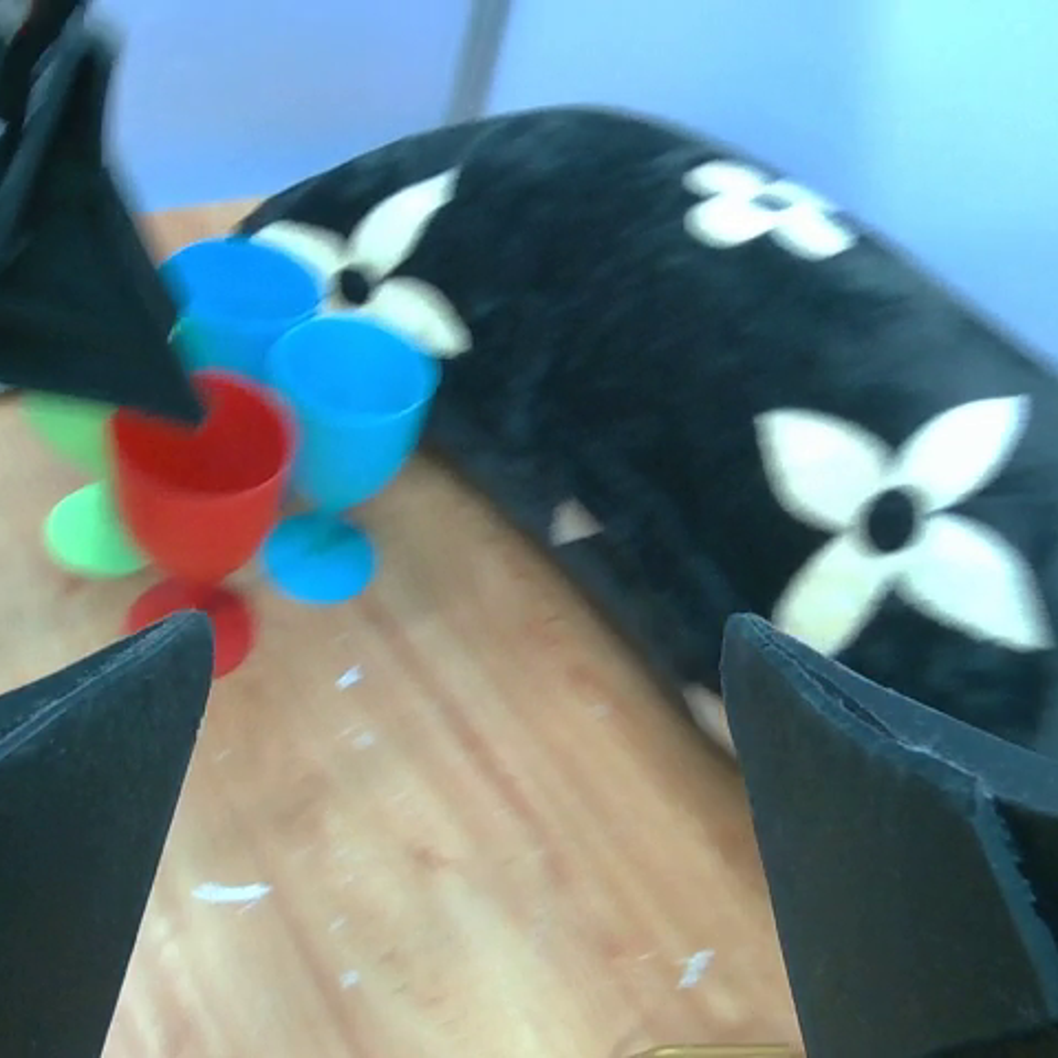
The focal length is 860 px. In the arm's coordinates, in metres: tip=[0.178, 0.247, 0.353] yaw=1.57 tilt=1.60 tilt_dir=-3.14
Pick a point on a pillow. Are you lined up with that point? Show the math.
Pillow: at (710, 391)
Spot straight below the gripper: (278, 1041)
Gap right in the picture ~ 0.164 m
Gap up in the picture ~ 0.276 m
Picture right, in the arm's axes = (cos(yaw), sin(yaw)) = (cos(1.57), sin(1.57)) = (0.001, 1.000)
Picture up, in the arm's axes = (-sin(yaw), cos(yaw)) = (-1.000, 0.001)
Move = gap right * picture right + gap up * picture up = 0.164 * (0.001, 1.000) + 0.276 * (-1.000, 0.001) = (-0.276, 0.164) m
New position = tip + move = (0.178, 0.247) + (-0.276, 0.164) = (-0.098, 0.411) m
Distance to move = sqrt((-0.276)**2 + 0.164**2) = 0.321 m
Lined up (within 0.02 m)? 0.321 >= 0.02, so no
